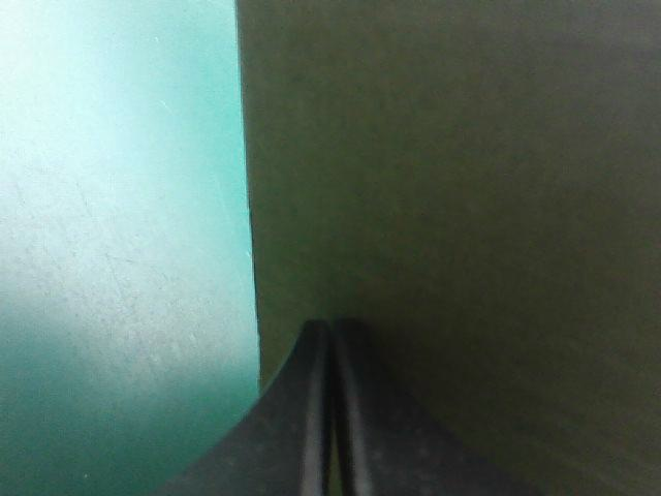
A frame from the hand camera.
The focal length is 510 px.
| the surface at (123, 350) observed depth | 0.345 m |
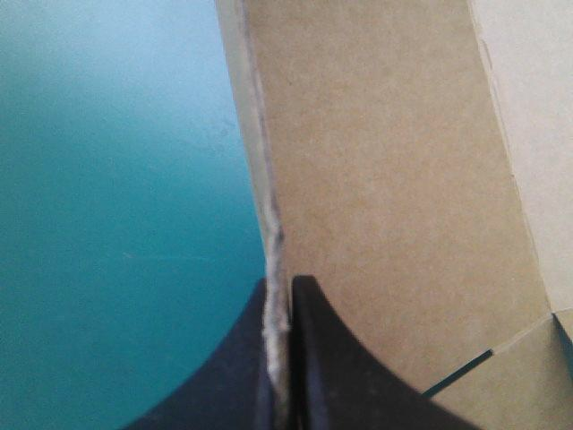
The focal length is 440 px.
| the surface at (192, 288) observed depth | 0.329 m |
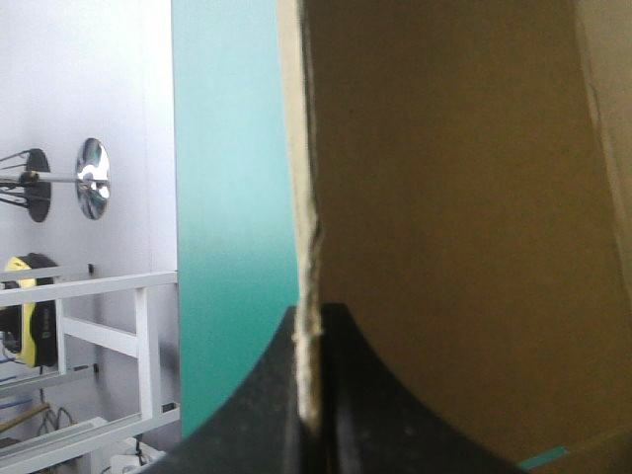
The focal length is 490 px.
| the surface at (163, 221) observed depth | 2.422 m |
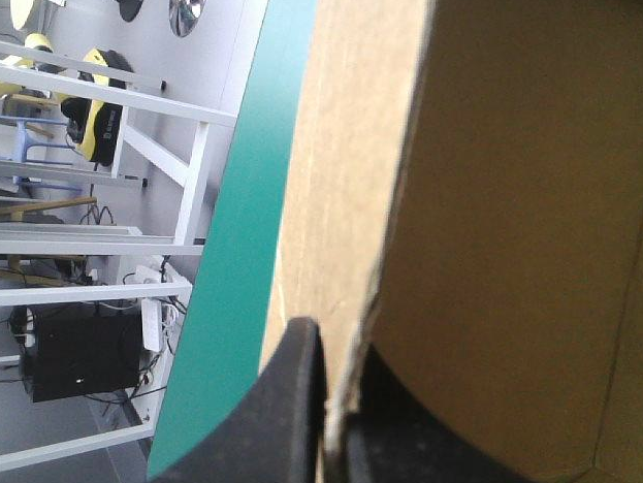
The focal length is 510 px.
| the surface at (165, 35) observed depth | 3.043 m |
